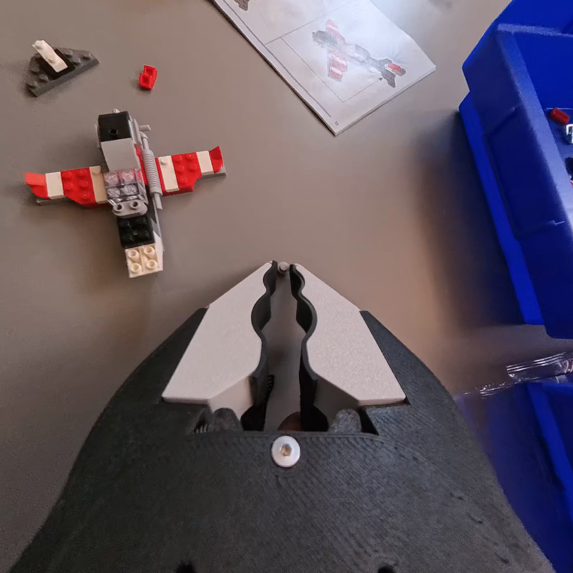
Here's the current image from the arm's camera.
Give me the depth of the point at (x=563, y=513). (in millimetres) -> 146 millimetres.
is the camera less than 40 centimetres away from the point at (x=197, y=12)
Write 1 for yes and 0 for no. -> 1
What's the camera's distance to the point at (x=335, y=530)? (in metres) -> 0.041 metres.
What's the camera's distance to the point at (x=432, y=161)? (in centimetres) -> 19.2 centimetres.
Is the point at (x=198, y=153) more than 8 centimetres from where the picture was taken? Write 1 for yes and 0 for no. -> 1
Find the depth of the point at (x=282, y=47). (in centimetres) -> 19.6 centimetres.
